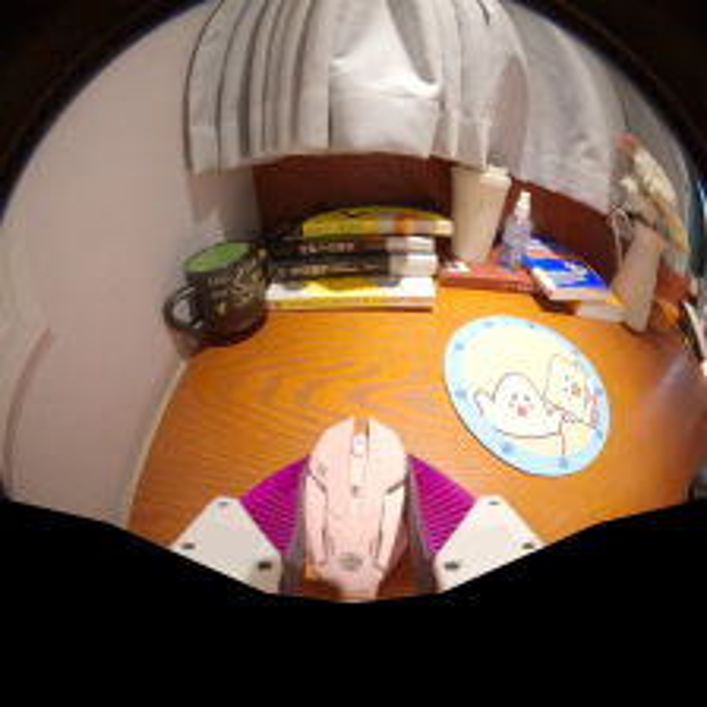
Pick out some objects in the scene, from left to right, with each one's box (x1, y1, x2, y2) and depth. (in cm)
1. black mug: [164, 243, 268, 335], 25.1 cm
2. book: [265, 275, 436, 309], 32.9 cm
3. book: [265, 205, 454, 246], 34.6 cm
4. book: [268, 252, 439, 281], 33.8 cm
5. book: [268, 234, 436, 259], 33.9 cm
6. book: [439, 243, 540, 294], 36.8 cm
7. round cartoon mouse pad: [445, 316, 609, 477], 24.5 cm
8. white cup with lid: [451, 164, 511, 262], 31.2 cm
9. clear spray bottle: [499, 193, 533, 271], 31.9 cm
10. book: [521, 237, 609, 303], 34.3 cm

